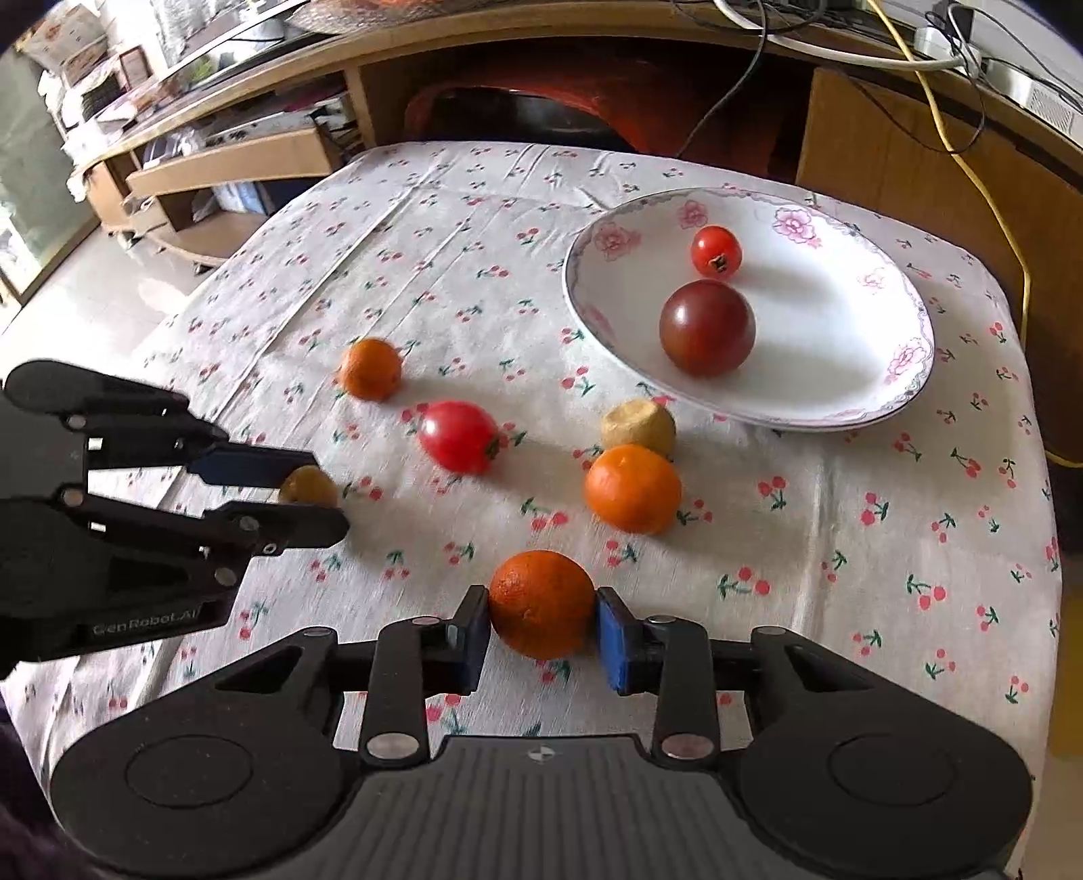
### Someone wants to drag the white flowered plate at (844, 346) to the small orange at (633, 490). Do they drag it right or left in the picture? Return JSON.
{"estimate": "left"}

### In this photo, would you say the small orange at (633, 490) is down or up from the white flowered plate at (844, 346)? Return JSON.
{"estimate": "down"}

### The dark tomato at (704, 325) remains still. In the picture, must the small orange at (633, 490) travel down or up to get to it? Return JSON.
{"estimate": "up"}

### Compared to the small orange at (633, 490), is the small red tomato at (716, 248) down or up on screen? Return JSON.
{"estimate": "up"}

### I need to know whether the small orange at (633, 490) is too wide for fingers that open to 0.01 m. Is it? Return JSON.
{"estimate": true}

